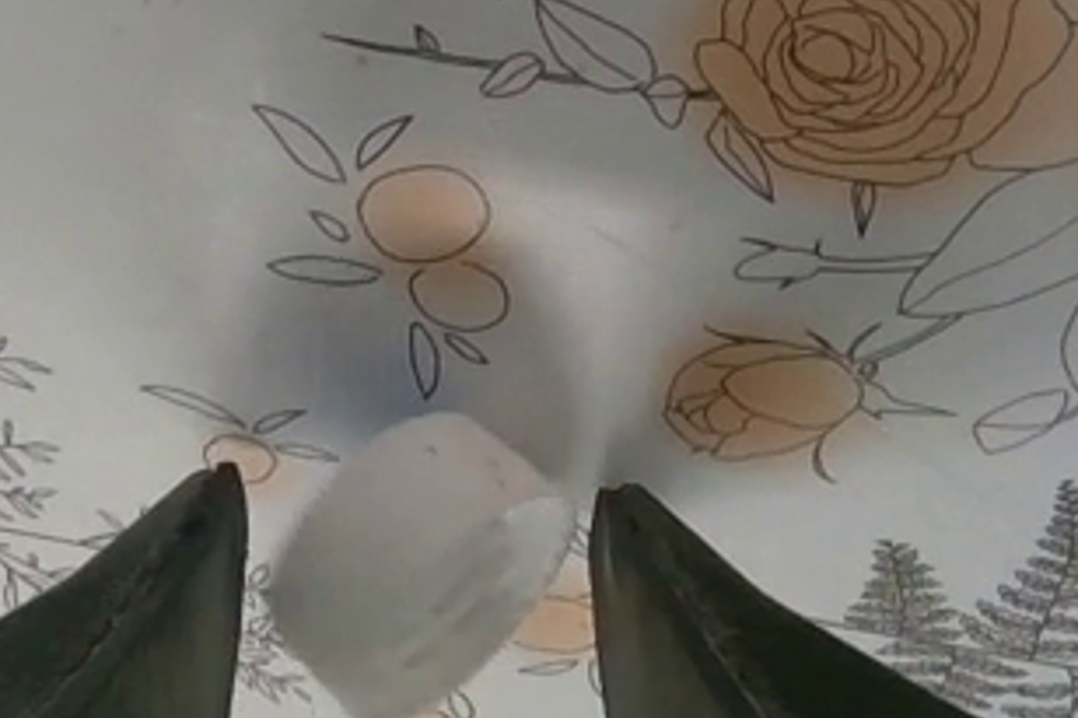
Query: To pick up the white bottle cap, how wide is it across (cm)? A rough figure will do. Number only.
Result: 3
Query: Depth reading at the white bottle cap (cm)? A rough figure will do. Number only.
Result: 14
